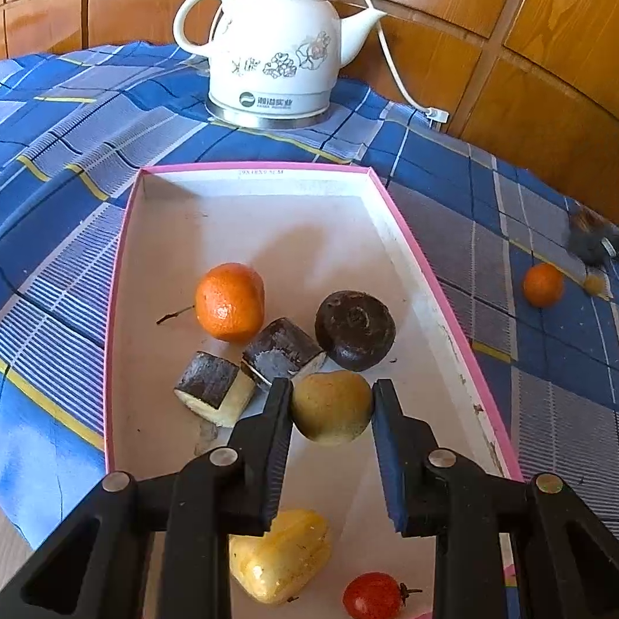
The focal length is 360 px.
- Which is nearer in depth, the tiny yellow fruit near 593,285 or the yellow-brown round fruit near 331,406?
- The yellow-brown round fruit
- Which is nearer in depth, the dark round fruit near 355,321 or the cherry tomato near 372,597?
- The cherry tomato
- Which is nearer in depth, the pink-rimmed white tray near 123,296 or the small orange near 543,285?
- The pink-rimmed white tray
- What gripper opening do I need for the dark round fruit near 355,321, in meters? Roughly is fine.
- Approx. 0.05 meters
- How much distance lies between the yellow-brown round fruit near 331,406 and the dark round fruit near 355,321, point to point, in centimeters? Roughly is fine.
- Approx. 9 centimeters
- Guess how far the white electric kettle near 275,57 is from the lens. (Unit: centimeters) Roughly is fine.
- Approx. 30 centimeters
